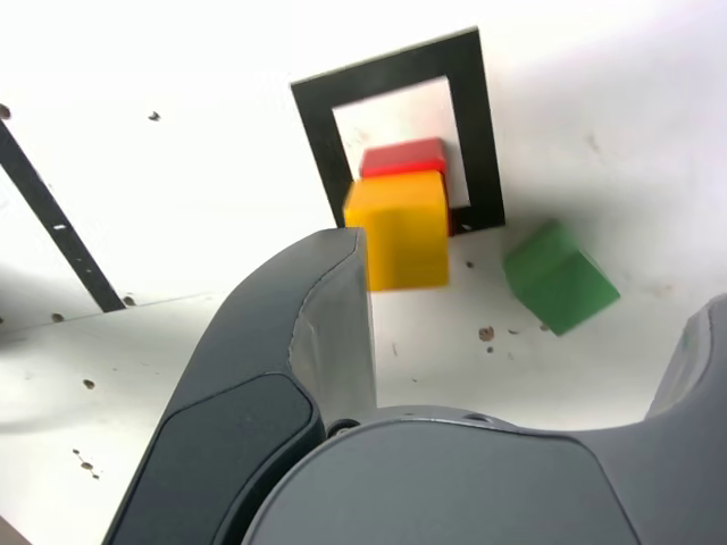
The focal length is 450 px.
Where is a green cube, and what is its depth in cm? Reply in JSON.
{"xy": [561, 275], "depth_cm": 22.8}
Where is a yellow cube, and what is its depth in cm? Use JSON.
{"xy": [399, 229], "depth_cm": 17.9}
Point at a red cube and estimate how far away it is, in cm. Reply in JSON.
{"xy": [403, 158], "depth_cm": 21.5}
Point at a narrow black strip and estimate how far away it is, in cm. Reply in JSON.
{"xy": [50, 221], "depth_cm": 28.8}
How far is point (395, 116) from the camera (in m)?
0.235
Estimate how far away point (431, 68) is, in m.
0.221
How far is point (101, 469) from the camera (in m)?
0.425
